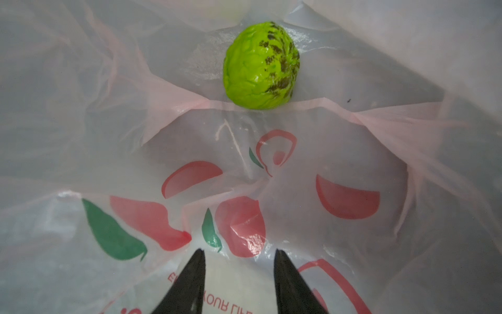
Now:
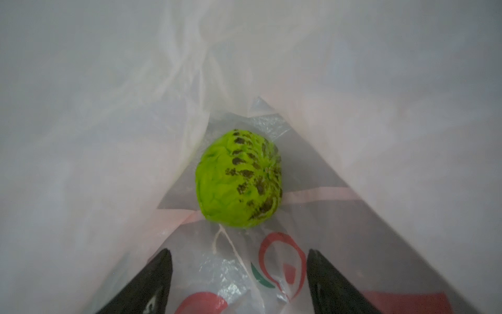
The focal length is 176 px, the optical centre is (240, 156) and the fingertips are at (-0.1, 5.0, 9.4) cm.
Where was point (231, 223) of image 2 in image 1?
[251, 93]
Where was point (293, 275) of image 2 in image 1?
[281, 159]
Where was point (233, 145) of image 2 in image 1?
[269, 28]
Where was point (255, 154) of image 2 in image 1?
[285, 43]
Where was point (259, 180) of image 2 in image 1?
[284, 60]
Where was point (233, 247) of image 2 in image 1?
[235, 136]
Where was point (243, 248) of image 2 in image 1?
[244, 138]
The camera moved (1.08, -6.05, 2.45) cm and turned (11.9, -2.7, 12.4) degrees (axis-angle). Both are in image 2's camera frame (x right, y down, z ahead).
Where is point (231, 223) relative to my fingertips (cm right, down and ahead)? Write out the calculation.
Match in image 1: (251, 93)
Lens distortion: small, but non-square pixels can throw off triangulation
Estimated depth: about 12.7 cm
Right of the camera: about -0.7 cm
Down from the camera: about 4.5 cm
Offset = (right, down, depth) - fingertips = (-0.7, 4.5, 12.7) - (-0.1, 5.0, 9.4) = (-0.6, -0.5, 3.3) cm
Between the fingers? no
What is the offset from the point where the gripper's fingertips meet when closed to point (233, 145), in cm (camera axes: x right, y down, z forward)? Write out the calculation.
Match in image 1: (269, 28)
Lens distortion: small, but non-square pixels can throw off triangulation
Estimated depth: about 13.7 cm
Right of the camera = (x - centre x) * depth / focal length = (233 - 240) * 13.7 / 176 = -0.5 cm
Down from the camera = (y - centre y) * depth / focal length = (145 - 156) * 13.7 / 176 = -0.9 cm
Offset = (right, down, depth) - fingertips = (-0.5, -0.9, 13.7) - (-0.1, 5.0, 9.4) = (-0.4, -5.9, 4.3) cm
Between the fingers? no
